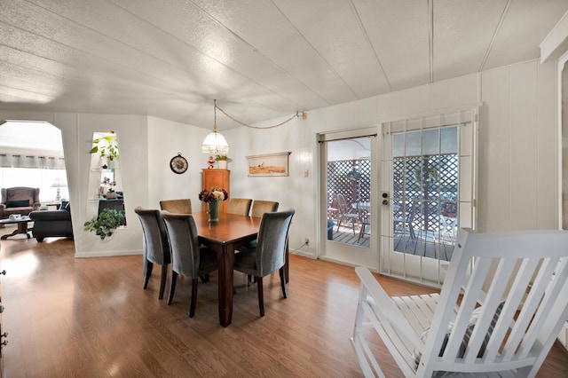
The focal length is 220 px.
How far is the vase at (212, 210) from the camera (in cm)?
272.9
